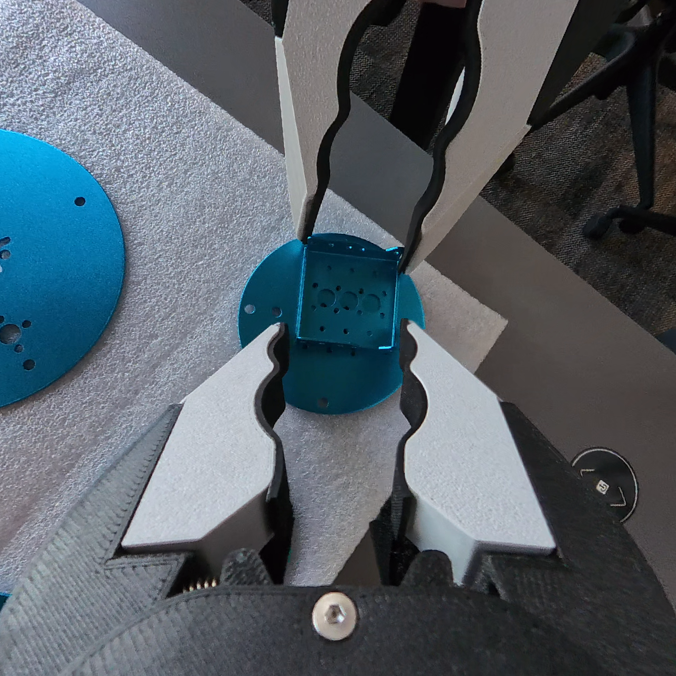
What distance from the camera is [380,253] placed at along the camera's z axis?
0.160m

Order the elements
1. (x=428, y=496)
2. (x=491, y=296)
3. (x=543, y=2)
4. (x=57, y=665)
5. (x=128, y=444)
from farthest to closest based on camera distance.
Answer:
1. (x=491, y=296)
2. (x=128, y=444)
3. (x=543, y=2)
4. (x=428, y=496)
5. (x=57, y=665)

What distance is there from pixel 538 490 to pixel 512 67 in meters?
0.115

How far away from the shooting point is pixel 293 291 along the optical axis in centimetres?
16.1

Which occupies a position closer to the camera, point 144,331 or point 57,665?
point 57,665

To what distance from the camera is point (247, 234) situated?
16.8 centimetres

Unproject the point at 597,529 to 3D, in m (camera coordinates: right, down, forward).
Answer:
(0.045, 0.034, 0.061)

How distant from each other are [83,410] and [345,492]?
0.109m

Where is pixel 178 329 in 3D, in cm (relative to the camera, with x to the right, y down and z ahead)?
(-6.6, -0.3, 15.6)

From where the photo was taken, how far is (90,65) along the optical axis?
0.582ft

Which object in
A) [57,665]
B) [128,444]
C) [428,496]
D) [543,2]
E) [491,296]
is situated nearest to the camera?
[57,665]

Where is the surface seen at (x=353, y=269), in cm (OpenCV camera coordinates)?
(0.7, -2.9, 16.2)

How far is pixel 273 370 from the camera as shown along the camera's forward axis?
105 millimetres

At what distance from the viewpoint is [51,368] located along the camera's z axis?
5.81 inches

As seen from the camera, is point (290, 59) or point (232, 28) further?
point (232, 28)

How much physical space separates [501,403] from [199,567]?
0.244ft

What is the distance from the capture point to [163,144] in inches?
6.80

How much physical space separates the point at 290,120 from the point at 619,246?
1189 millimetres

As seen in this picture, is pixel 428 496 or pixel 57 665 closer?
pixel 57 665

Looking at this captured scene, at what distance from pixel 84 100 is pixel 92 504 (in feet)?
0.605

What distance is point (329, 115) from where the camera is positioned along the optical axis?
122 millimetres

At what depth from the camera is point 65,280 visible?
0.509 ft

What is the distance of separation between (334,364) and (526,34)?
12.0 cm
